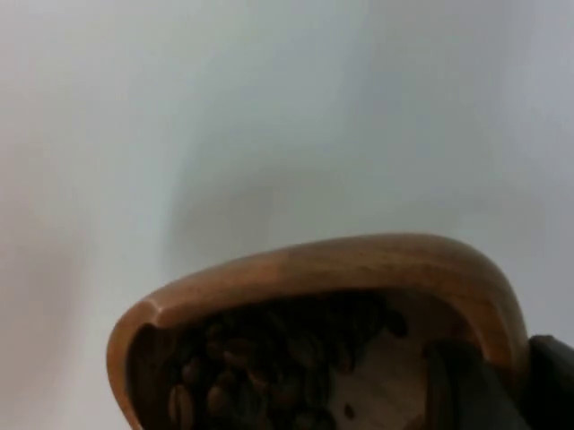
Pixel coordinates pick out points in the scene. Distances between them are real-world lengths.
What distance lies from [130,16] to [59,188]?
0.065m

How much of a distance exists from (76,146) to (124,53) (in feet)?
0.120

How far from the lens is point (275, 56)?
18.3 centimetres

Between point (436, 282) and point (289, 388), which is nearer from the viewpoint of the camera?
point (436, 282)

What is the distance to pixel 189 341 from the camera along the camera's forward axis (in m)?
0.129

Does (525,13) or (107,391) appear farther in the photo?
(107,391)

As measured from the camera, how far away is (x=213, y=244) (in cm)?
19.1

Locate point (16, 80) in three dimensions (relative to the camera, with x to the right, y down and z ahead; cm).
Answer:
(-9.5, -5.3, 19.4)

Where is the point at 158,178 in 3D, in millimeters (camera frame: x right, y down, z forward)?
(-45, -18, 191)

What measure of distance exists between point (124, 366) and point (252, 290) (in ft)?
0.127

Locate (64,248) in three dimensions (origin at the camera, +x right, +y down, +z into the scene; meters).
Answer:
(-0.079, 0.006, 0.197)

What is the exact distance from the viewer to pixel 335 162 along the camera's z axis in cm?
18.4

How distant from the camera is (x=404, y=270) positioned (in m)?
0.105

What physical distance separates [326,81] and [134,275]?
9.5 centimetres

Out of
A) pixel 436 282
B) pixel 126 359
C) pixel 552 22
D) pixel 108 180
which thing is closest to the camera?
pixel 436 282

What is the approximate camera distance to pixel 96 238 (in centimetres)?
19.6

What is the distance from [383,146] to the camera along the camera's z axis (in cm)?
18.2

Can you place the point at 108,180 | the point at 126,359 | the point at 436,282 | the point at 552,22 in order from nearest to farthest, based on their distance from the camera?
the point at 436,282 < the point at 126,359 < the point at 552,22 < the point at 108,180

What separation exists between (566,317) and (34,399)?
188 millimetres

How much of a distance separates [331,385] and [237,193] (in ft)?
0.270

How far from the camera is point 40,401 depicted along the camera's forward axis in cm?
20.2

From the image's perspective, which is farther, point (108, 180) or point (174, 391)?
point (108, 180)

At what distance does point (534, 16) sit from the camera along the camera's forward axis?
173mm
